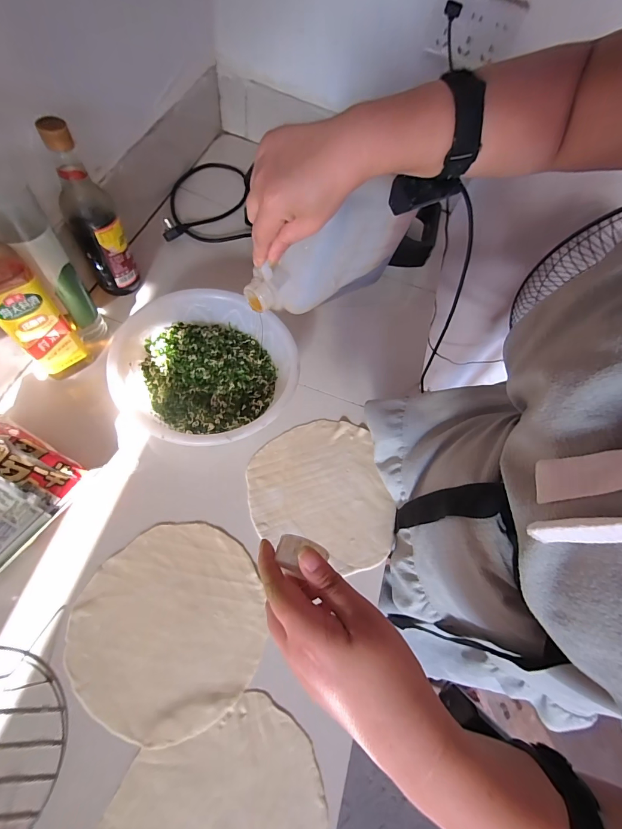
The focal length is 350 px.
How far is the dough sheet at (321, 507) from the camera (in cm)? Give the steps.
Edges: (343, 420), (343, 576)
Actual size ≈ 22.8 cm
Apparent size = 576 − 420 = 156 px
Depth = focal length × actual size / apparent size = 350 × 22.8 / 156 = 51.2 cm
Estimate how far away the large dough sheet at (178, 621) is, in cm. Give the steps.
Edges: (165, 523), (165, 748)
Actual size ≈ 26.6 cm
Apparent size = 748 − 523 = 225 px
Depth = focal length × actual size / apparent size = 350 × 26.6 / 225 = 41.4 cm
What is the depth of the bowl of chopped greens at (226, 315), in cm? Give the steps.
Edges: (106, 366), (298, 366)
Actual size ≈ 28.4 cm
Apparent size = 298 − 106 = 192 px
Depth = focal length × actual size / apparent size = 350 × 28.4 / 192 = 51.8 cm
